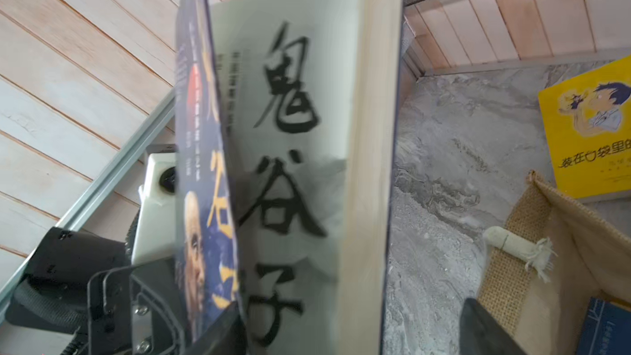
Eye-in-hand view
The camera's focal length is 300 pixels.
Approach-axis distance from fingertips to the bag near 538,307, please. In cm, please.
Around 9.2cm to go.
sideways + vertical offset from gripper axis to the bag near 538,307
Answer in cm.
It's 13.7cm to the right and 11.7cm down.
